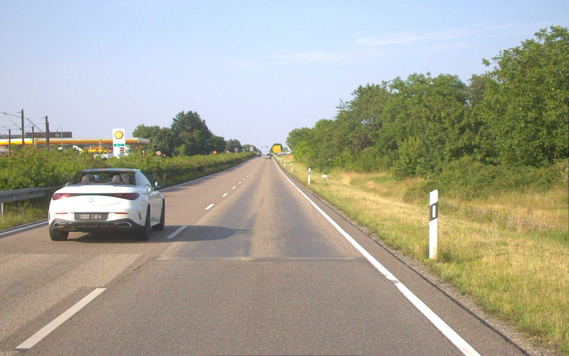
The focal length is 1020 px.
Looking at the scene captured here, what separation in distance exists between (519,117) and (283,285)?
181 feet

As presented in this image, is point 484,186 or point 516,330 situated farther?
point 484,186

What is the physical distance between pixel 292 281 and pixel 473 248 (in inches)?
251

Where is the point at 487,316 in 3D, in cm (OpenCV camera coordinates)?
(213, 147, 1056)

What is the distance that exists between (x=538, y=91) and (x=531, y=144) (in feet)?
11.9

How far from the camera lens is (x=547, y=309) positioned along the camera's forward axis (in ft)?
35.8

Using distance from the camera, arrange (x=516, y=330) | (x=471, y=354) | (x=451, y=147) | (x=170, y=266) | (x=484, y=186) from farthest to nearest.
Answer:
(x=451, y=147) > (x=484, y=186) > (x=170, y=266) > (x=516, y=330) > (x=471, y=354)

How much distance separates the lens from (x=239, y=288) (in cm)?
1229

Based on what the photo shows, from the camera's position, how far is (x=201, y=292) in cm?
1182

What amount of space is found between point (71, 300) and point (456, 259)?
22.9 feet

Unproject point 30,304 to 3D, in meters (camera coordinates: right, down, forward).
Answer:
(-2.71, 1.39, 10.90)

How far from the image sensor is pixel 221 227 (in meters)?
23.7

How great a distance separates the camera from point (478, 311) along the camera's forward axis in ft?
36.1

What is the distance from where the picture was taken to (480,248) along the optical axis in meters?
18.2

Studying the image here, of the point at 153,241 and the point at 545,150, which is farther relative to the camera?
the point at 545,150

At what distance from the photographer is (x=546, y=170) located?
5443cm

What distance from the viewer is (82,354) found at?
8.05 metres

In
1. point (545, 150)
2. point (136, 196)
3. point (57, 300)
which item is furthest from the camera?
point (545, 150)

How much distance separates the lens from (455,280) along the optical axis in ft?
43.8

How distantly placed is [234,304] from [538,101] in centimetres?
5640

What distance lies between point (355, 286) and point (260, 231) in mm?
9804

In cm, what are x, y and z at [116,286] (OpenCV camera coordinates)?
(-205, 137, 1251)

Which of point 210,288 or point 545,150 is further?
point 545,150
